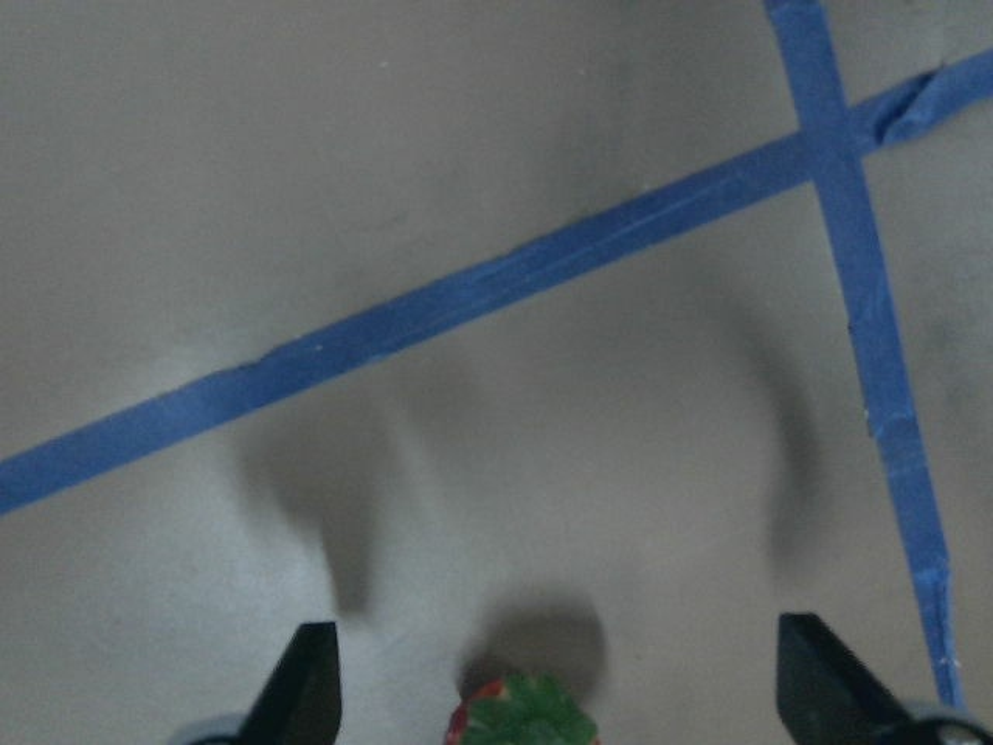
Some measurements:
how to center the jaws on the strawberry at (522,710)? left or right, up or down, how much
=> The move is 0.7 cm left and 1.1 cm down.
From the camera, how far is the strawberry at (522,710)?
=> 15.0 cm from the camera.
